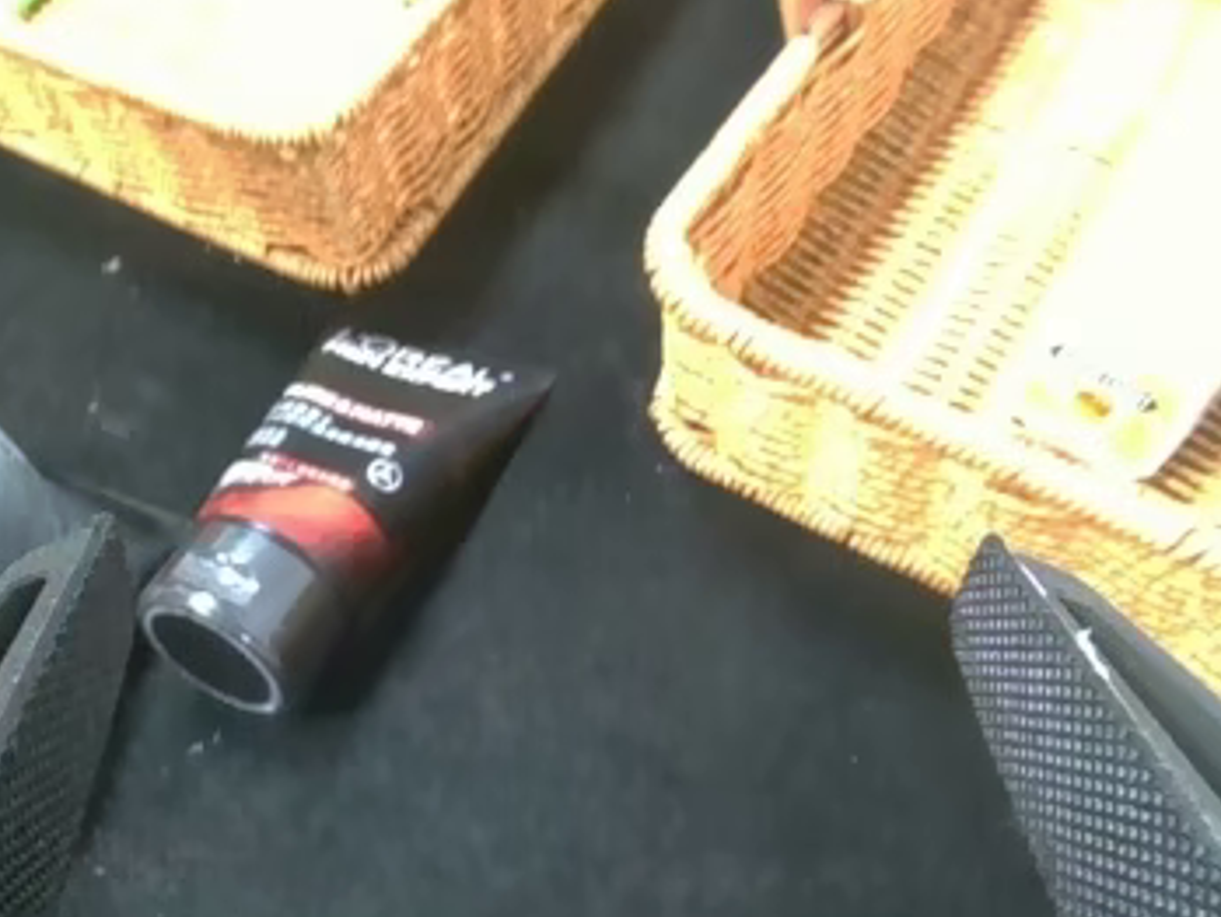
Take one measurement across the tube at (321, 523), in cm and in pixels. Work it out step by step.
Actual size ≈ 12.3 cm
Opposite edges: (199, 687), (447, 357)
Size in the image = √((447 − 199)² + (687 − 357)²) = 413 px
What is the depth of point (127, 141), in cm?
35.9
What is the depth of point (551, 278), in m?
0.35
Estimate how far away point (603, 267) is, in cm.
35.1
